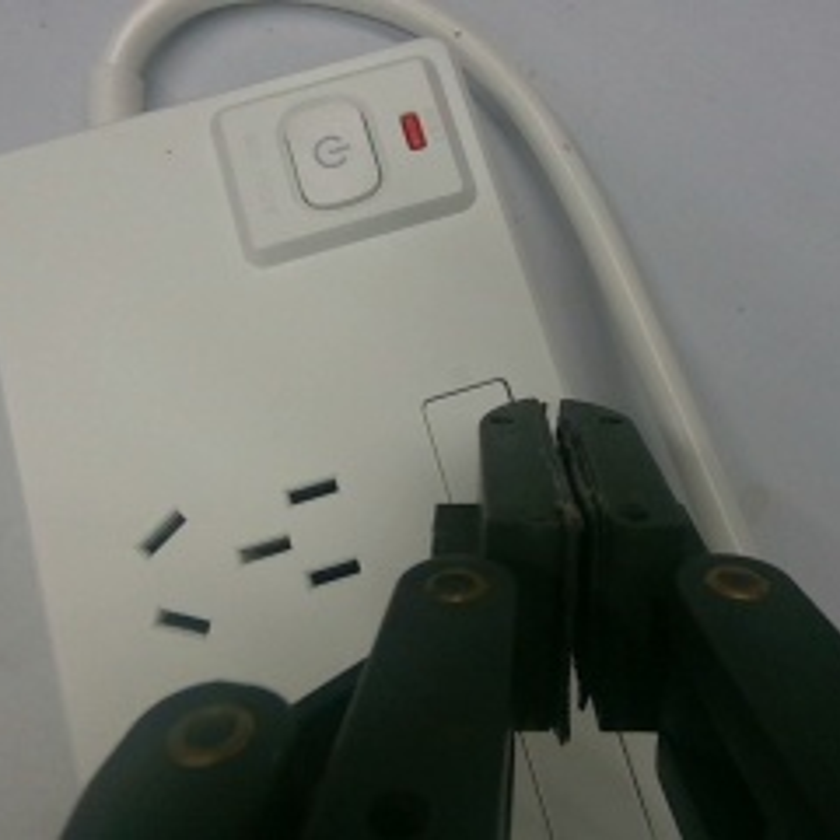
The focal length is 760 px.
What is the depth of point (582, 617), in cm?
7.8
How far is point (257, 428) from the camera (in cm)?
11.5
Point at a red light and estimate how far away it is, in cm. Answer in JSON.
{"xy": [414, 131], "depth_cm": 12.1}
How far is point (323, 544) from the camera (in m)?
0.111
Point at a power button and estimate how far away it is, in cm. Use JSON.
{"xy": [327, 131], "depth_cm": 12.1}
